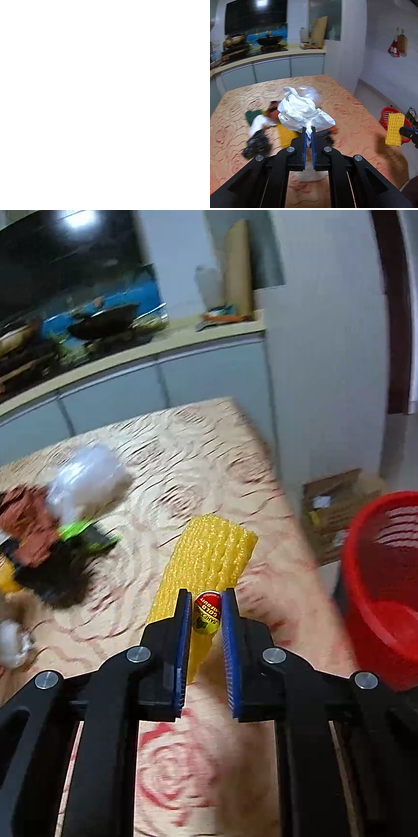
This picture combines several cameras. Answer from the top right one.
1. The crumpled white plastic bag at pixel (x=302, y=112) is how far from the camera?
126 millimeters
2. quick check: the kitchen counter at pixel (x=275, y=55) or the table at pixel (x=347, y=104) closer to cam?
the table
3. I need to know which is nearer the camera, the point at (x=377, y=114) or the point at (x=317, y=164).
the point at (x=317, y=164)
4. Which one is deeper in the image, the point at (x=374, y=172) or the point at (x=233, y=67)?
the point at (x=233, y=67)
5. How much distance lies between the kitchen counter at pixel (x=275, y=55) and the point at (x=355, y=79), point to point?
887 millimeters
6. how far behind the point at (x=382, y=157), depth-wise, is the point at (x=301, y=45)?
1063 millimeters
7. In this picture, how far from the camera is the point at (x=355, y=79)?
1041 millimeters
8. Straight-line distance, the crumpled white plastic bag at pixel (x=302, y=112) to the table at pixel (x=347, y=104)?
292 millimeters
